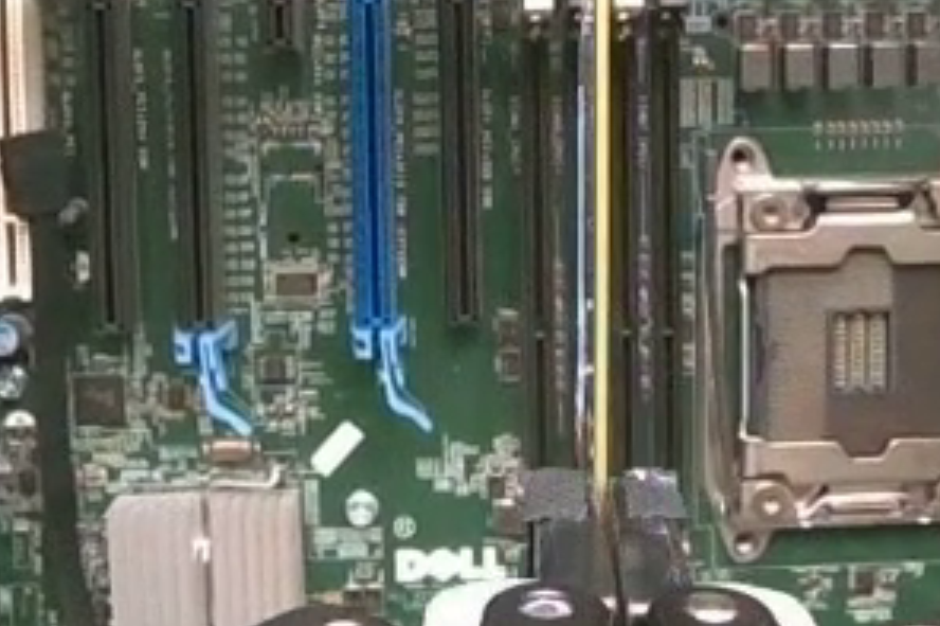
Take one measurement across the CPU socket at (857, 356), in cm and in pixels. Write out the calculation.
True size ≈ 8.4 cm
Edges: (855, 181), (860, 527)
Size in pixels = √((860 - 855)² + (527 - 181)²) = 346 px
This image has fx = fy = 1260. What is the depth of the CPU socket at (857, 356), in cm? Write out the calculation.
Depth = focal length × true size / size in pixels = 1260 × 8.4 / 346 = 30.6 cm
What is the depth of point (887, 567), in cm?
30.8
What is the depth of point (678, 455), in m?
0.302
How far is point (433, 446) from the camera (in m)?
0.302
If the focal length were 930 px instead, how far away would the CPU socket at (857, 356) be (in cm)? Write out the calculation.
Depth = focal length × true size / size in pixels = 930 × 8.4 / 346 = 22.6 cm
